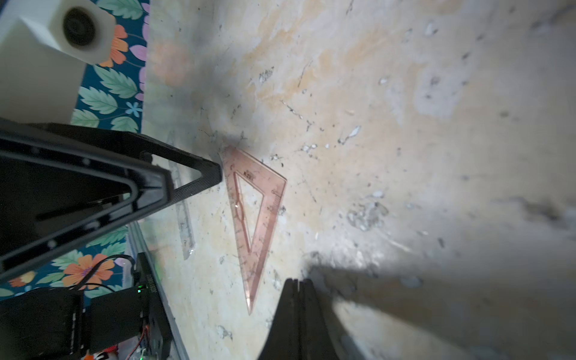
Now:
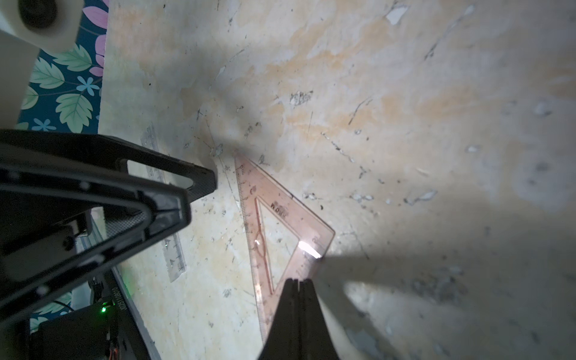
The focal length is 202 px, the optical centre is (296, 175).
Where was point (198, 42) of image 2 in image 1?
[200, 51]
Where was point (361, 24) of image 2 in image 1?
[303, 0]
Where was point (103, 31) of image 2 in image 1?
[144, 62]
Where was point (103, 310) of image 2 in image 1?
[138, 291]
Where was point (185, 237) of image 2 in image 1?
[194, 218]
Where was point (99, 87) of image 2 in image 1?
[141, 109]
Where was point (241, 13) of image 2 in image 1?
[226, 18]
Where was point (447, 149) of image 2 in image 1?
[366, 87]
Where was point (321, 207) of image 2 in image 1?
[282, 165]
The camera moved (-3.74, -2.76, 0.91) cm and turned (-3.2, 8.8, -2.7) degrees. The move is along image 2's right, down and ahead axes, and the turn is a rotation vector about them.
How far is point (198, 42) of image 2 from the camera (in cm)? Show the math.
Same point in image 1: (200, 51)
Lens distortion: small, but non-square pixels can throw off triangulation
Depth by eye ≈ 17.0 cm
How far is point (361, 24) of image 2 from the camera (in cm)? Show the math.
Same point in image 1: (303, 0)
Lens distortion: small, but non-square pixels can throw off triangulation
Depth by eye ≈ 9.0 cm
